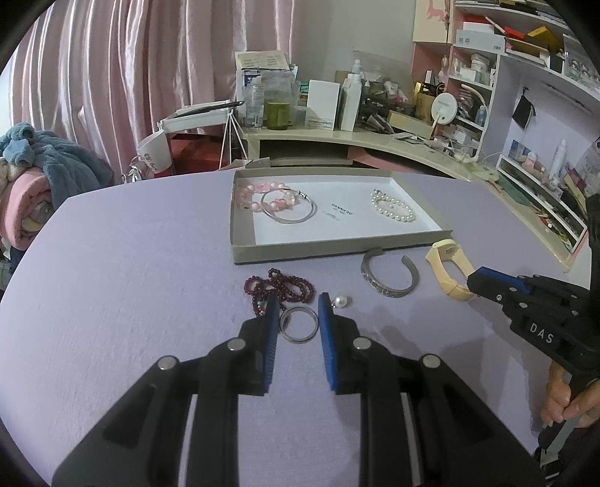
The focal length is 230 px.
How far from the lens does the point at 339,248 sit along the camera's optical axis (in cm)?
25.3

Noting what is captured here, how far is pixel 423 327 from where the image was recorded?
0.641 ft

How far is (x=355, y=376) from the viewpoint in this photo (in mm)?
65

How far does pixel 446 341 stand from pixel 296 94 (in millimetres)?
829

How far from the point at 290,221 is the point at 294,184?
0.109m

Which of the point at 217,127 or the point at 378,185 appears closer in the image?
the point at 378,185

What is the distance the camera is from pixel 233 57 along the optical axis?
28.60 inches

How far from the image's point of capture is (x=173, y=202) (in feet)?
1.074

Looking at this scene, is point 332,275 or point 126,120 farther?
point 126,120

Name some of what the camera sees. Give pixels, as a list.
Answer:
- silver ring (299,324)

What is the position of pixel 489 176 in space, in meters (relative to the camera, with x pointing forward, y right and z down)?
(0.640, 0.742, -0.269)

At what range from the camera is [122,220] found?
28.6 centimetres

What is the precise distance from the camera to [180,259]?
0.240 metres

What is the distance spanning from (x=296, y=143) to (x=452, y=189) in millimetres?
562

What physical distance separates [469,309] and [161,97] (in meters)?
1.193

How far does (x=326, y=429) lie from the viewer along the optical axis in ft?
0.416

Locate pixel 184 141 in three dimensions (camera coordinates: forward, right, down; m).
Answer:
(0.679, -0.405, -0.367)

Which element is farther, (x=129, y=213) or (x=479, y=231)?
(x=479, y=231)
